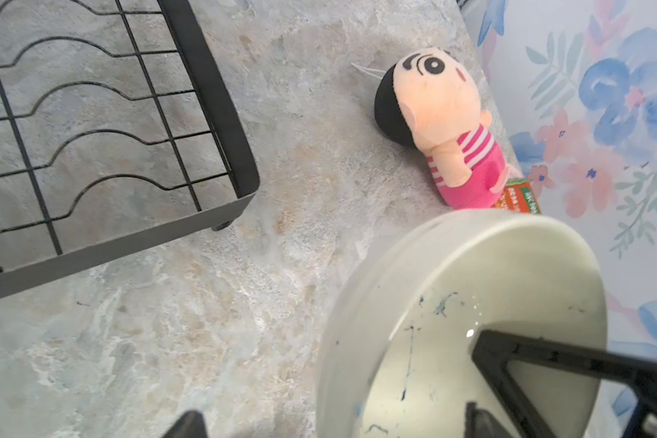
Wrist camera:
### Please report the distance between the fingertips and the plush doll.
319 mm.

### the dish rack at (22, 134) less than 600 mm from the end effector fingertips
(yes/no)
Yes

